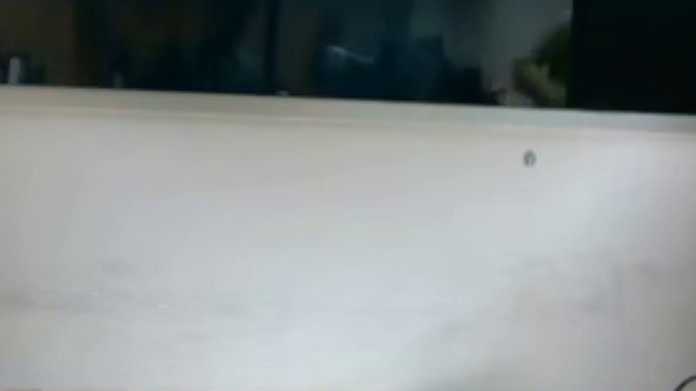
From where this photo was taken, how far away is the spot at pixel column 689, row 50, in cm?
114 centimetres
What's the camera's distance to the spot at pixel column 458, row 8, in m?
1.06 metres
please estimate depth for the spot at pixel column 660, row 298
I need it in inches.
45 inches
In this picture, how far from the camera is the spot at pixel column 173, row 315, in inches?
39 inches
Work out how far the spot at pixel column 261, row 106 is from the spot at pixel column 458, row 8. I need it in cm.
28 centimetres
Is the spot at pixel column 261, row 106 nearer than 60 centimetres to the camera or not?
No
